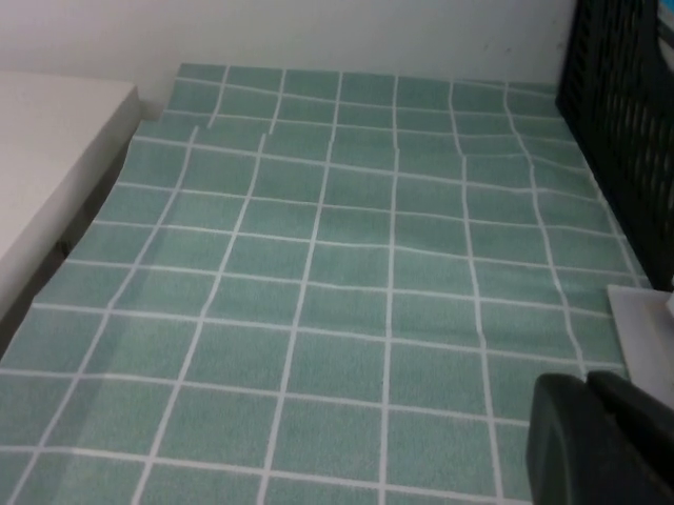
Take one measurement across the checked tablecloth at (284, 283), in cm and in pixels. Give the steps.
Actual size ≈ 33.5 cm
Opposite edges: (48, 283), (605, 285)
Size in pixels = √((605 − 48)² + (285 − 283)²) = 557 px
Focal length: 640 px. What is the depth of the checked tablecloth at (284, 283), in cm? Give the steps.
Distance = focal length × actual size / size in pixels = 640 × 33.5 / 557 = 38.5 cm
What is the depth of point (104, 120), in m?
0.489
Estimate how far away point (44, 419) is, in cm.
30.3
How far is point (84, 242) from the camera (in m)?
0.402
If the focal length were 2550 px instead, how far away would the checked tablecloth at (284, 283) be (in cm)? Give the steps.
Distance = focal length × actual size / size in pixels = 2550 × 33.5 / 557 = 153.4 cm
